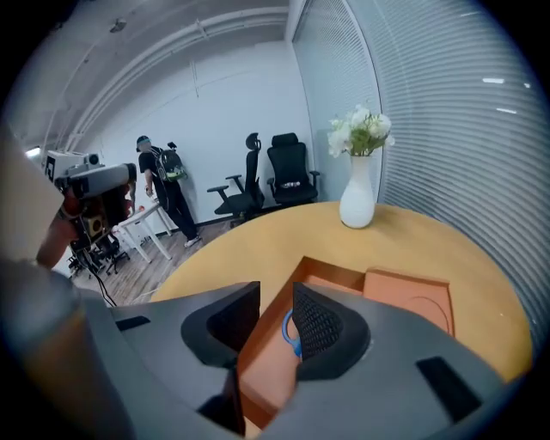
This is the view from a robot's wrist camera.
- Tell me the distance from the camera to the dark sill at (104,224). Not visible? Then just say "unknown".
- unknown
- For this image, determine the depth of the point at (304,177).
- The estimated depth of the point at (304,177) from the camera is 5.7 ft.
- Determine whether the person at (159,185) or the point at (332,146) is closer to the camera. Not visible? Then just say "unknown".
- Comparing the person at (159,185) and the point at (332,146), the smaller distance from the camera belongs to the point at (332,146).
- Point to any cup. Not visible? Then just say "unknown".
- unknown
- Distance from the point at (231,115) to the point at (298,123)?
- Going straight from the point at (298,123) to the point at (231,115) covers 3.0 ft.
